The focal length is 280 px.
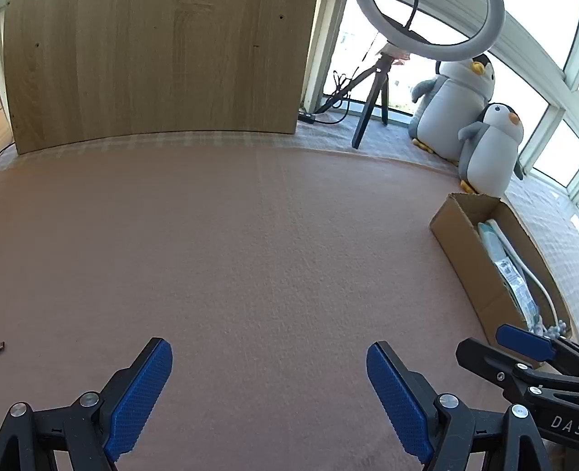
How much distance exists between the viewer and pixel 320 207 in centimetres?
35.6

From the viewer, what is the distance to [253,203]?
0.34m

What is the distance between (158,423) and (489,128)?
67.1cm

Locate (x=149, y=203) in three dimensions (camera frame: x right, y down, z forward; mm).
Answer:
(-168, -42, 309)

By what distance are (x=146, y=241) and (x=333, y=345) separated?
21.8cm

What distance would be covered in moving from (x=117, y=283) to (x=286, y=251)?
0.587 feet

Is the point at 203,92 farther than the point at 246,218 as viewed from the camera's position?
Yes

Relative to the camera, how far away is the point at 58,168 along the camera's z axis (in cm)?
32.8

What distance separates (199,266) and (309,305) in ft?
0.38

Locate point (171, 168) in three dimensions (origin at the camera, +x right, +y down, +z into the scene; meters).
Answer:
(-0.162, -0.097, 0.359)

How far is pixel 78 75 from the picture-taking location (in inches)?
12.06

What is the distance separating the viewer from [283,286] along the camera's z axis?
27.0cm

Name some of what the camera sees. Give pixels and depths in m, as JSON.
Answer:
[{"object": "wooden board", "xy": [159, 48], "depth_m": 0.329}, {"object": "tripod", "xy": [378, 85], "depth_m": 0.449}]

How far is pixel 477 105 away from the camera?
1.505ft

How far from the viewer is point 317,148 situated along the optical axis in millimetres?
462

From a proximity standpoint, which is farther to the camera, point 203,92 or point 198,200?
point 203,92

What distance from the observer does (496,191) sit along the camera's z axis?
1.512 feet

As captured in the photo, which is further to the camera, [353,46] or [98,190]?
[353,46]
